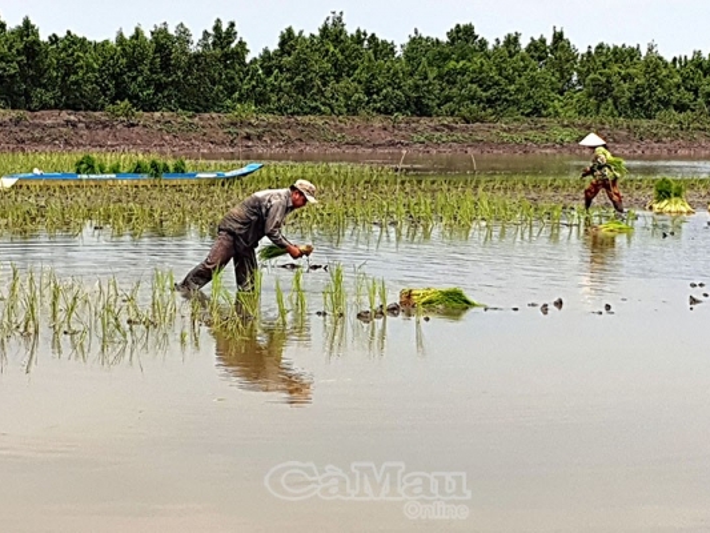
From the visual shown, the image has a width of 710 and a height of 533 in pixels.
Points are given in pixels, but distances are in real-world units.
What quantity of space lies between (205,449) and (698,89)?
51.6 metres

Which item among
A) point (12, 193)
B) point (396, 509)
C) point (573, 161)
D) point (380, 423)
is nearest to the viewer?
point (396, 509)

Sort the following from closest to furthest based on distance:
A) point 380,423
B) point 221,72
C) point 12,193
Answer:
1. point 380,423
2. point 12,193
3. point 221,72

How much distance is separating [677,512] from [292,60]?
44.9 metres

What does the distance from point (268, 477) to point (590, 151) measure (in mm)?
41269

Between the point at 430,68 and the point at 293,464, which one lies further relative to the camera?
the point at 430,68

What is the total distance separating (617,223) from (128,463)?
427 inches

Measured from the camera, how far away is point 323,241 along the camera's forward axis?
13724 mm

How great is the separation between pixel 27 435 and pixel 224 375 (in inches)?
61.0

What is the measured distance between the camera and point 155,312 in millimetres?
8650

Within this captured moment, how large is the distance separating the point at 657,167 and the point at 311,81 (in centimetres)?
1814

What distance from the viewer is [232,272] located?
438 inches

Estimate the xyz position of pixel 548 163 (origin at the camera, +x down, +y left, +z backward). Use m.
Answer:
(-2.90, -5.42, -35.56)

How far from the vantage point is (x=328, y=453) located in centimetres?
575

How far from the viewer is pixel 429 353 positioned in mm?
8003

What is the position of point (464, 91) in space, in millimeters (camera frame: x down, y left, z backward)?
(-7099, -4427, -51419)

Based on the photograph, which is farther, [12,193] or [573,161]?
[573,161]

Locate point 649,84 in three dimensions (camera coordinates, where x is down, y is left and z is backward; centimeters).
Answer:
(-762, -1234, -5307)

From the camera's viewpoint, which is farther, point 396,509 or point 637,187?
point 637,187

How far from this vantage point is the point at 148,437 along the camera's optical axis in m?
5.99

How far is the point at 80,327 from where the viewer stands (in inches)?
334

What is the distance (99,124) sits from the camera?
40069mm

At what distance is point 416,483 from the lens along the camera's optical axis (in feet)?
17.6
